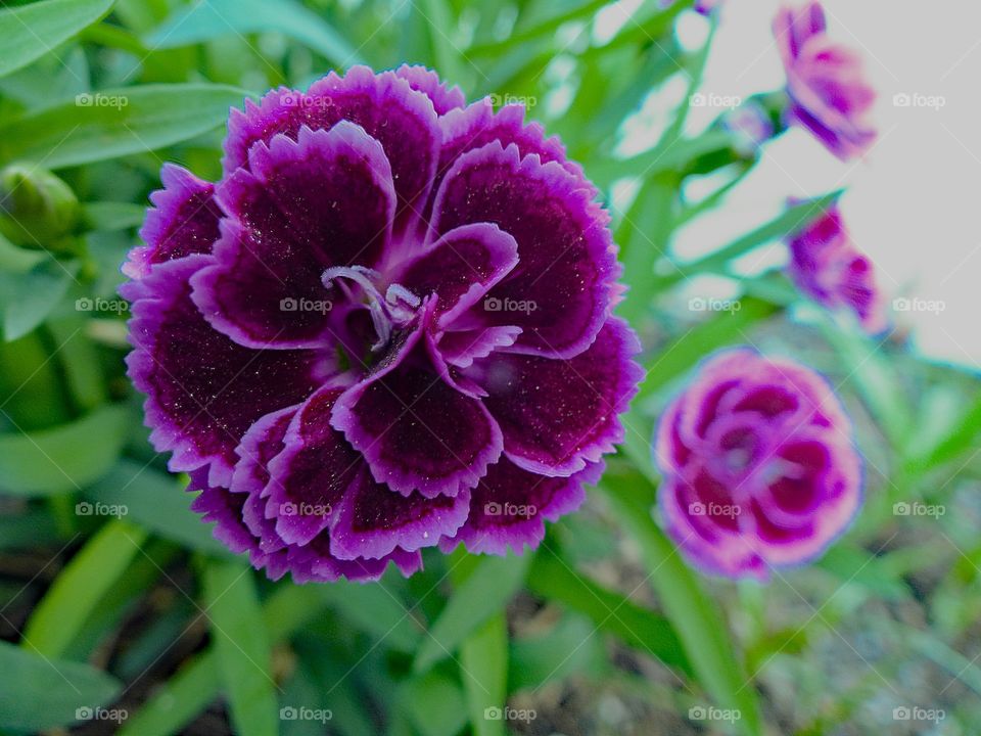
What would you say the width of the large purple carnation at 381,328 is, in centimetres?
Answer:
Roughly 4.2 centimetres.
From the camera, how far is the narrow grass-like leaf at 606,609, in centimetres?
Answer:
Roughly 11.9 centimetres.
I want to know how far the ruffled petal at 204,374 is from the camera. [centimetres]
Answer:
Roughly 8.1 centimetres.
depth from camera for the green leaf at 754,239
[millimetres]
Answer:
Roughly 131 millimetres.
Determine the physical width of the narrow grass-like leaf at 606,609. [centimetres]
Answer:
Roughly 0.5 centimetres.
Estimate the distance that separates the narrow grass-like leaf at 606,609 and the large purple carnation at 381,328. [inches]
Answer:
Roughly 2.2 inches.
